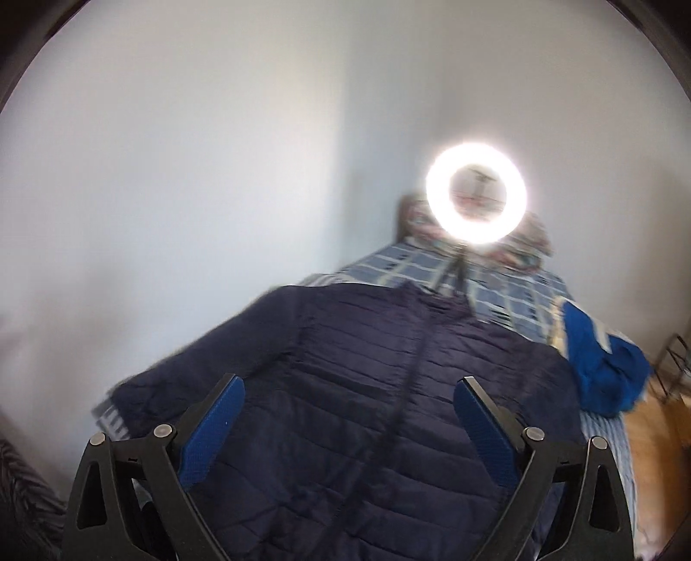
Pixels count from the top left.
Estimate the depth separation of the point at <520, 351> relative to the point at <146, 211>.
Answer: 174 mm.
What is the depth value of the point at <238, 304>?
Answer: 620 mm.
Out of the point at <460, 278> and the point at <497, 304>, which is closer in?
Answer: The point at <460, 278>.
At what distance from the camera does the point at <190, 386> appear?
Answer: 360 mm.
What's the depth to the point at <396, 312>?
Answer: 653 mm.
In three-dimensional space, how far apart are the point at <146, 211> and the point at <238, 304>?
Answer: 332 mm.
